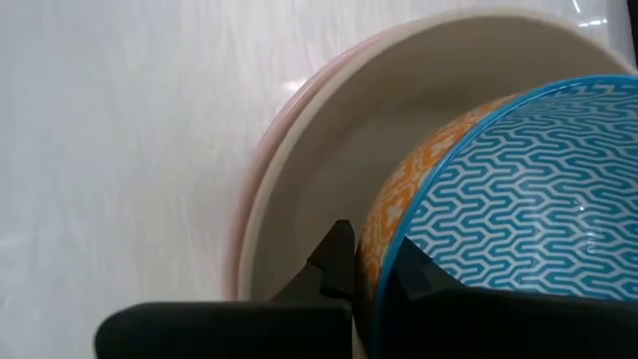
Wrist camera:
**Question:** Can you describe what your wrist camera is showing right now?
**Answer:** Several round dishes are stacked or nested together on a pale, slightly shiny surface. A blue patterned bowl and an orange patterned one sit over a plain beige dish, with a pinkish rim showing beneath it. Dark gripper fingers are at the bottom of the view, by the edge of the patterned bowls.

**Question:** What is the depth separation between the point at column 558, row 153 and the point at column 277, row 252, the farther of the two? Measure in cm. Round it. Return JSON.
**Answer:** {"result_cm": 6}

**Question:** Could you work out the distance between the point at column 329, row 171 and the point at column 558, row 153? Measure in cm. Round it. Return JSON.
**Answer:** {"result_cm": 11}

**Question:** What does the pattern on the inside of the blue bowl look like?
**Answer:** It is a repeating design of interlocking, wavy blue and white lines.

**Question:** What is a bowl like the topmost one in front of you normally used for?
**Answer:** Holding or serving food

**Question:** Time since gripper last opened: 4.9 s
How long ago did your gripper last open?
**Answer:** 4.9 seconds ago

